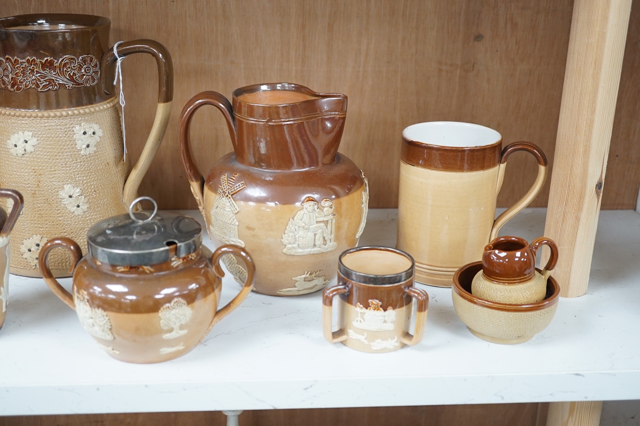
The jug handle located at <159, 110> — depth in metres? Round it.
0.86m
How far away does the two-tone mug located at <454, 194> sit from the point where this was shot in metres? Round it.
0.83m
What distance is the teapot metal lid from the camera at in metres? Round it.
0.71m
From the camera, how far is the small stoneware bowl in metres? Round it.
0.76m
